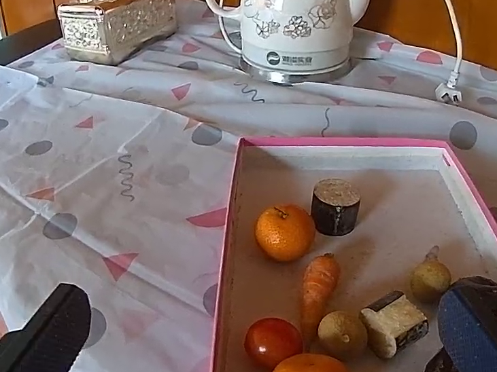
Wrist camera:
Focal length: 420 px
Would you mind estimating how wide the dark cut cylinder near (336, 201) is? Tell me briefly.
Around 3.4 cm, I'd say.
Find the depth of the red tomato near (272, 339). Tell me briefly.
Roughly 20.5 cm.
